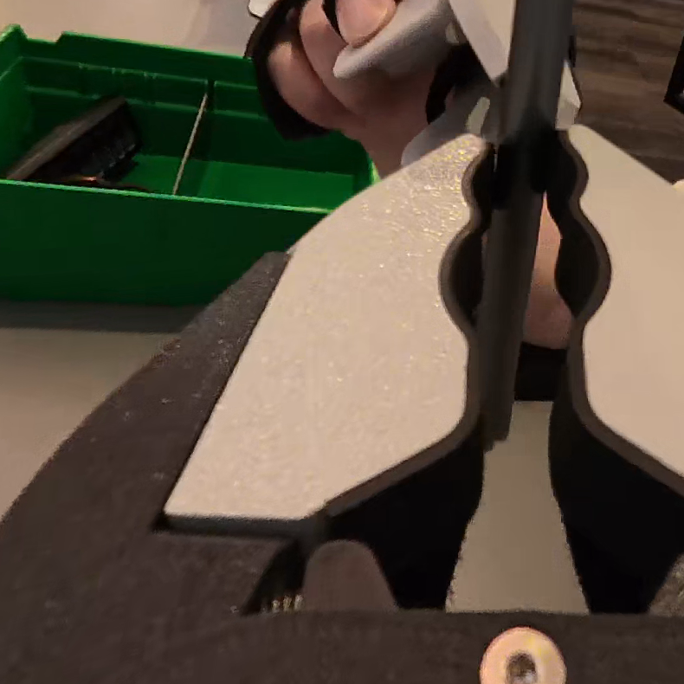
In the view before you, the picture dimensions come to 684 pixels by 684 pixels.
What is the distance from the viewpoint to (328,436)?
7.7 cm

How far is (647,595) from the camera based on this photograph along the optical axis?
39.8 cm

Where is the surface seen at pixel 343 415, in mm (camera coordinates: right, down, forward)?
(2, 7, 78)

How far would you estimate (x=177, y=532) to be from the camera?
0.073 meters

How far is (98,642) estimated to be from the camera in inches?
2.65

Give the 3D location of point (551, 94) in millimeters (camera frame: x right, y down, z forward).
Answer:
(38, -44, 115)

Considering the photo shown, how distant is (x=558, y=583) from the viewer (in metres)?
0.412

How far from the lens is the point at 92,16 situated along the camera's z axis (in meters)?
0.910

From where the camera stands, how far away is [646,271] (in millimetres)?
85

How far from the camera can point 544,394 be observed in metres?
0.499

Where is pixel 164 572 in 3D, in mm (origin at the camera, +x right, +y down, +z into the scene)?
(-13, 18, 70)

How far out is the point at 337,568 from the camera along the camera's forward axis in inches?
2.60
